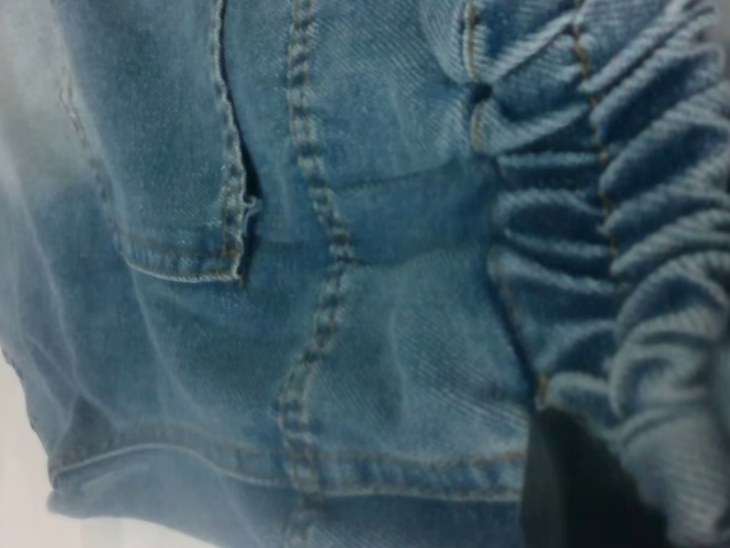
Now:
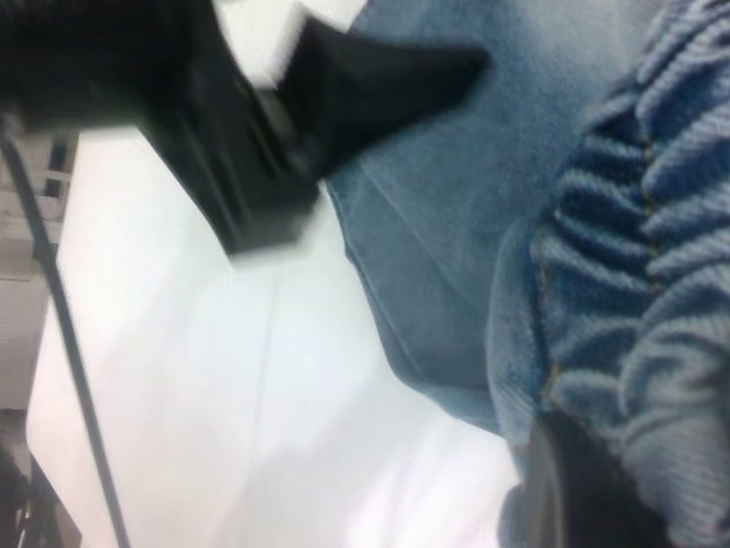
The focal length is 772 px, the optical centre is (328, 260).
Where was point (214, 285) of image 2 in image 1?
[9, 474]
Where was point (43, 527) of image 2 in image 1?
out of view
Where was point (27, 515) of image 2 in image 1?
out of view
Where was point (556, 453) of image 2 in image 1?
on the gripper
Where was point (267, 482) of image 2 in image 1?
out of view
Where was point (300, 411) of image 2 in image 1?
out of view
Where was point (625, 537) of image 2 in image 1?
on the gripper
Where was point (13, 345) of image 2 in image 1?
out of view
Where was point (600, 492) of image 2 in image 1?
on the gripper
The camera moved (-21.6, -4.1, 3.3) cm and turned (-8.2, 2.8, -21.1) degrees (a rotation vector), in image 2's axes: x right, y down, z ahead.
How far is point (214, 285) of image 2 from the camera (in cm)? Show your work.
Match in image 1: (9, 474)
Lens distortion: small
Without the rotation = (9, 474) rotated by (8.2, -2.8, 21.1) degrees = (-66, 230)
Shift in x = -66 - 214 = -280 px
Pixels from centre = -66 - 328 = -394 px
Depth = (focal length * move right - pixels from centre * move ahead) / shift = (772 * (-21.6) - (-394) * 3.3) / (-280) = (-16675.2 - (-1300.2)) / (-280) = -15375 / (-280) = 54.9 cm
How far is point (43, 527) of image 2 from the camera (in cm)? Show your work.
Match in image 1: out of view, so can't triangulate
Depth by eye ~ 265.3 cm
